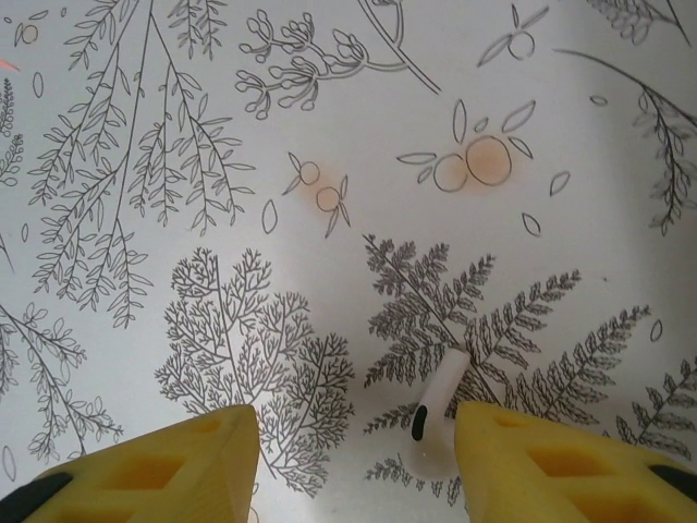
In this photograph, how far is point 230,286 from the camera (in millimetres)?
123

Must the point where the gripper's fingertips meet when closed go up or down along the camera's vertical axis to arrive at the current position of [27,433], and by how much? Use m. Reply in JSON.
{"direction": "down", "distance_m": 0.020}

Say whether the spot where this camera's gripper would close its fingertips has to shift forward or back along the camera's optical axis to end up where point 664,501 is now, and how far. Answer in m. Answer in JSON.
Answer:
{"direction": "back", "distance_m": 0.038}

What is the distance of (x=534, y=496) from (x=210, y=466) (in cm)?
4.8

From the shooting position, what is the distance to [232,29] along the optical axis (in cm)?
12.2

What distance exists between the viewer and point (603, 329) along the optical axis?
0.344 feet

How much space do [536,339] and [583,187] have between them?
0.040 m

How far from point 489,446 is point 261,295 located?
7.3cm

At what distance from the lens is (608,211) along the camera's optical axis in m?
0.104

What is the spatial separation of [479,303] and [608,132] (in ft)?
0.173

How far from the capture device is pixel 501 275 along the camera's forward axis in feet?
0.358

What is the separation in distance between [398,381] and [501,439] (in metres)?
0.044

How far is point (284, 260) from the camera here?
12.0 cm

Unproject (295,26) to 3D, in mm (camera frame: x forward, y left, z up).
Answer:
(119, 16, 66)

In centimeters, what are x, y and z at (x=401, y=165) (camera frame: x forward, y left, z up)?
(11.4, -1.3, 2.6)

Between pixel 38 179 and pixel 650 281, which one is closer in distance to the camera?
pixel 650 281

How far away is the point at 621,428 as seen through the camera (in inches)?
4.10

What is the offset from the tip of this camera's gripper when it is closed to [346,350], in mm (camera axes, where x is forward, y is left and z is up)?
(24, 3, 11)

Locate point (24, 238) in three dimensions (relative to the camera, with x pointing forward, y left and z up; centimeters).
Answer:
(13.7, 10.6, 0.8)

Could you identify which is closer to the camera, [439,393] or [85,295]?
[439,393]

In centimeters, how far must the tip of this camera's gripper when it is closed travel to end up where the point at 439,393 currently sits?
2.7

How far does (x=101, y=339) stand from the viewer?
5.18 inches

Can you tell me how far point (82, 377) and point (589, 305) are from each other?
0.150m

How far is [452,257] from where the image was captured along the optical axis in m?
0.111
